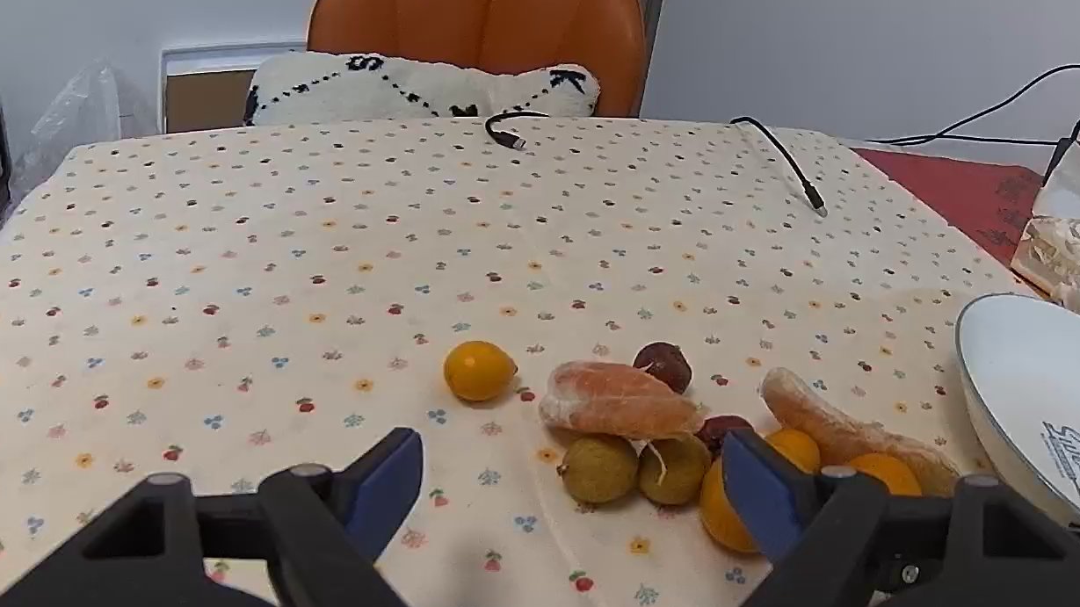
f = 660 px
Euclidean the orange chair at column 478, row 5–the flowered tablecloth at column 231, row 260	0.703 metres.
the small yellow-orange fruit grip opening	0.027 metres.
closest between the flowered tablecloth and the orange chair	The flowered tablecloth.
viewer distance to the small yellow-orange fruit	0.244 metres.
